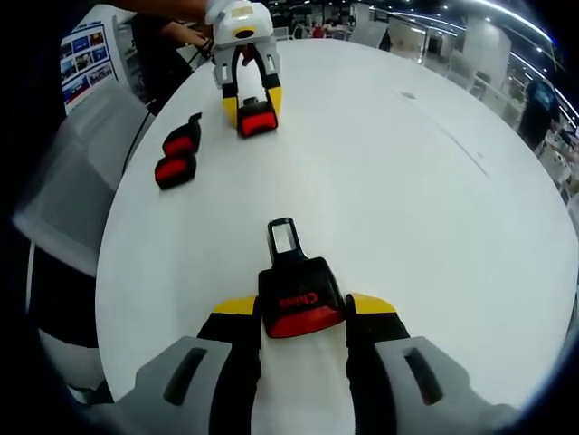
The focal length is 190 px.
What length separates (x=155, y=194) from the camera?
0.190 metres

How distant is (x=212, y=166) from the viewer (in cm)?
20.5

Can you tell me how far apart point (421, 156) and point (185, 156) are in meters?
0.282

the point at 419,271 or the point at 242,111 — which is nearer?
the point at 419,271

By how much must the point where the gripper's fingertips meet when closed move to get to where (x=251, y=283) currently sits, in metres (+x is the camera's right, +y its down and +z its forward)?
(-0.035, -0.012, 0.003)

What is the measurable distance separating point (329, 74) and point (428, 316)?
1.692 ft

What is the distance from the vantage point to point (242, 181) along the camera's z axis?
18.6 cm

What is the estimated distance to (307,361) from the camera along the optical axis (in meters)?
0.096

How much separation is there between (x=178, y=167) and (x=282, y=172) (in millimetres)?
118

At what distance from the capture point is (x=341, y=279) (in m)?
0.126

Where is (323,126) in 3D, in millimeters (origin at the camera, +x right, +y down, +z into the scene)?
(37, -115, 234)

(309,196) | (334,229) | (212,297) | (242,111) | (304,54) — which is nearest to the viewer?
(212,297)

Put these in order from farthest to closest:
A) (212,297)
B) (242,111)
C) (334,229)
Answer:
1. (242,111)
2. (334,229)
3. (212,297)

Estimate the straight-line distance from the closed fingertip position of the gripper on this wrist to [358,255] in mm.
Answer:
54

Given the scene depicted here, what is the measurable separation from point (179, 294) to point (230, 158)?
0.156 m

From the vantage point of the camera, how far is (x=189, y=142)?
0.211 metres

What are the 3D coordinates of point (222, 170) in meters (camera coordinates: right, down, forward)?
(-0.082, -0.048, 0.199)

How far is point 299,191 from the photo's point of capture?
173mm

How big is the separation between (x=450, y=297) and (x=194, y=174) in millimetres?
284

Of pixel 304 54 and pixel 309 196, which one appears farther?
pixel 304 54

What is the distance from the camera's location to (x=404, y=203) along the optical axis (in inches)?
6.20

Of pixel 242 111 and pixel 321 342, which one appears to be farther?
pixel 242 111

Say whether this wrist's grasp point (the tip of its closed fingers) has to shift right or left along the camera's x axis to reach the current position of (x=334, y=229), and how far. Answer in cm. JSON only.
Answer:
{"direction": "right", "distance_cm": 2.6}

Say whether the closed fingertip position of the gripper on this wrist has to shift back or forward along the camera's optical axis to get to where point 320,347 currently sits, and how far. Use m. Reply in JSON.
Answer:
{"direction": "back", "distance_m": 0.025}

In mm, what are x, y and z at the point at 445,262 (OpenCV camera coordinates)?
(126, 41, 121)

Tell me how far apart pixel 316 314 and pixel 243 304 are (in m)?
0.040

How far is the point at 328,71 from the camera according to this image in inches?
16.33
